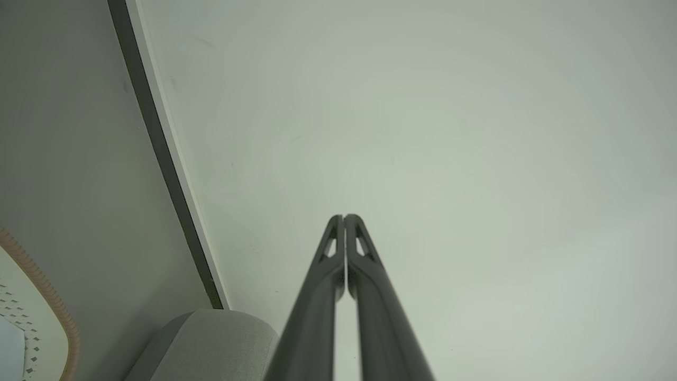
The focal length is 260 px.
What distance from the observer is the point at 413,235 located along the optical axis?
2.495ft

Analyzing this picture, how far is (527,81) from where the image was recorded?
545mm

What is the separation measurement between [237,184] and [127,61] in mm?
364

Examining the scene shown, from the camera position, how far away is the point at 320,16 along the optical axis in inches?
20.03

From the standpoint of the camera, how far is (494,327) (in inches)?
37.46

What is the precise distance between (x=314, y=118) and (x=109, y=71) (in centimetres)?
44.4

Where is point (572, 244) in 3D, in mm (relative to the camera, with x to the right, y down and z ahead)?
(699, 126, 747)

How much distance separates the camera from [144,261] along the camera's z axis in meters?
0.634

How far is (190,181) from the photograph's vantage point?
0.702 m

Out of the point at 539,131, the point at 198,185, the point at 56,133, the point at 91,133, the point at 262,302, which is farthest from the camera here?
the point at 262,302

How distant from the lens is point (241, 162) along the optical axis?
0.669 meters

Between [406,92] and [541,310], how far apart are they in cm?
92.0

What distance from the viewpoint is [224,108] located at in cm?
60.3

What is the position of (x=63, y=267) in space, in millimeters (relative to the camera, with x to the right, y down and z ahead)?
(-496, 117, 436)

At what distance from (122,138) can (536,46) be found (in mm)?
913

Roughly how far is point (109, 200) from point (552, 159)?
3.389 ft

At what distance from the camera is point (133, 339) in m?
0.593

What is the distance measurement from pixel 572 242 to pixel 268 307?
1.009 metres

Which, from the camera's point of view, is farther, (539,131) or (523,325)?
(523,325)

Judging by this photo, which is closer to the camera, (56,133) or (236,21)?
(56,133)

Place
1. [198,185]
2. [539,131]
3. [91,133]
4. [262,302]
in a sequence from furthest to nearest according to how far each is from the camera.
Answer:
[262,302] → [198,185] → [539,131] → [91,133]

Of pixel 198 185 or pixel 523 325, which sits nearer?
pixel 198 185

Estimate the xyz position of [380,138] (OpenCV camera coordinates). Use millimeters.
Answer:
(101, -154, 627)
